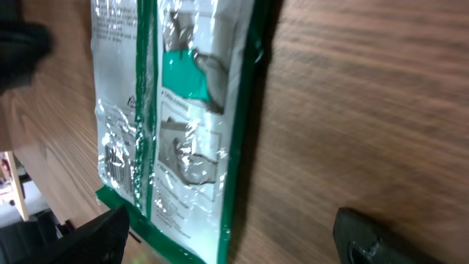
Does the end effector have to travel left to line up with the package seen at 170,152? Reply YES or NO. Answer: YES.
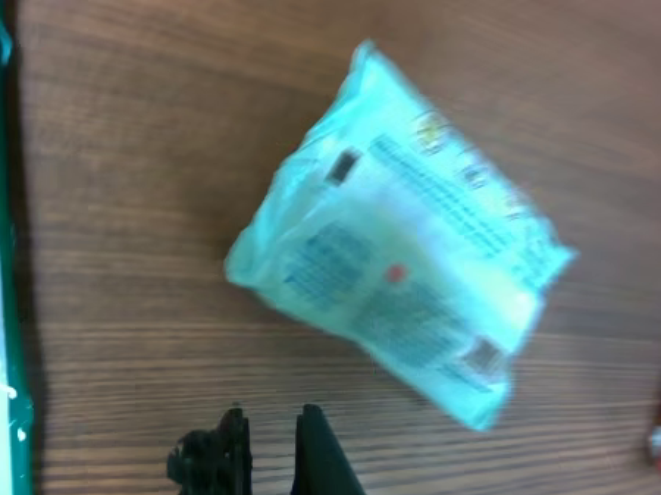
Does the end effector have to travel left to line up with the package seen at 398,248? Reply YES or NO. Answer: NO.
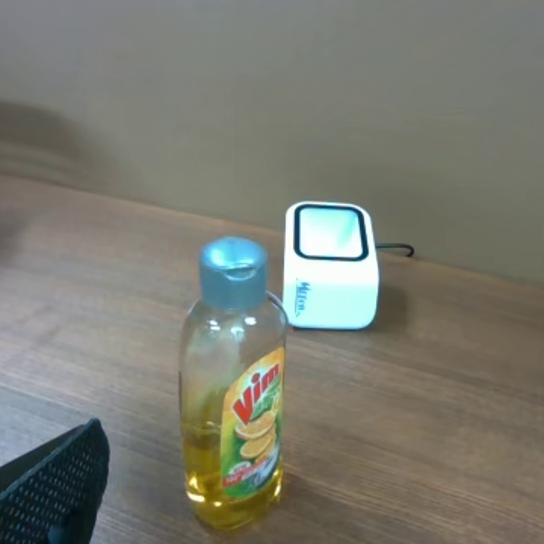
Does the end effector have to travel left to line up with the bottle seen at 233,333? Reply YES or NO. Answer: YES.
